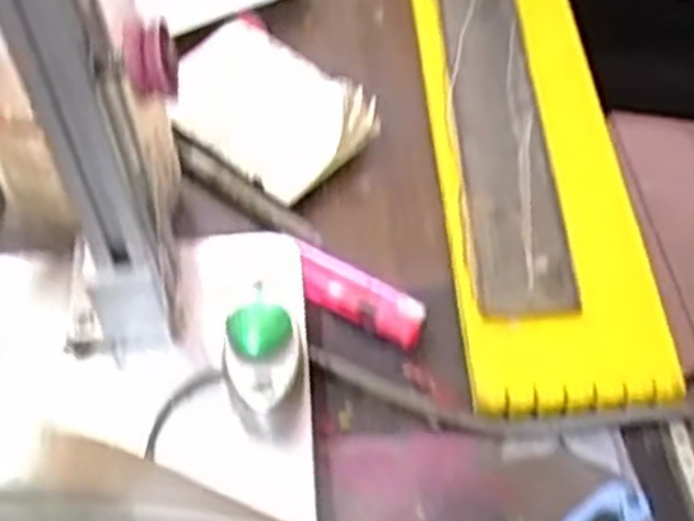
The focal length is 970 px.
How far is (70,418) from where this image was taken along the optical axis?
0.376 metres

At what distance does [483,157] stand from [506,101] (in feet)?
0.145

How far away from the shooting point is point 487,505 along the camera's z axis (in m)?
0.356

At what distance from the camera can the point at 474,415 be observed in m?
0.372

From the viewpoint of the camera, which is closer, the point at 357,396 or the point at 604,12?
the point at 357,396

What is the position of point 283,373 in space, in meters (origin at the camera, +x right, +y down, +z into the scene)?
(-0.022, 0.040, 0.341)

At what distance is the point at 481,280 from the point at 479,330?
0.024m

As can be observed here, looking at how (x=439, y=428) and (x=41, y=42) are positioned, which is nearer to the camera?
(x=41, y=42)

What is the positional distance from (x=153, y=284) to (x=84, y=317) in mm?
38

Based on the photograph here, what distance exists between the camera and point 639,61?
0.816 m

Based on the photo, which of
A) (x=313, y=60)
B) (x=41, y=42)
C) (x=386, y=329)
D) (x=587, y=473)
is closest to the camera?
(x=41, y=42)

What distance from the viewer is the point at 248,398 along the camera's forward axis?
33.3cm

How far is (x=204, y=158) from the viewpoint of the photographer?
460mm

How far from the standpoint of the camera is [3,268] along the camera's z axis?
404 millimetres

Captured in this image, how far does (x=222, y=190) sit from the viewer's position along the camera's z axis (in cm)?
45.7

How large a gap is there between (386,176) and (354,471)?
161 millimetres

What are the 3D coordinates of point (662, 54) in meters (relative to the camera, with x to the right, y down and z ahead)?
(0.264, -0.172, 0.813)

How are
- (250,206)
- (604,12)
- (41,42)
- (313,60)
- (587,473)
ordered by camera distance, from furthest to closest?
(604,12) → (313,60) → (250,206) → (587,473) → (41,42)

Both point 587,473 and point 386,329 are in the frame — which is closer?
point 587,473

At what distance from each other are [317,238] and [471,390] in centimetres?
10.3

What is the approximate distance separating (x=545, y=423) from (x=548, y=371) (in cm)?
2.1

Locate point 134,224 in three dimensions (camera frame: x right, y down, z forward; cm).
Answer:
(-7.4, -1.2, 33.7)

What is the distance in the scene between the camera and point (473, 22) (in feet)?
1.683
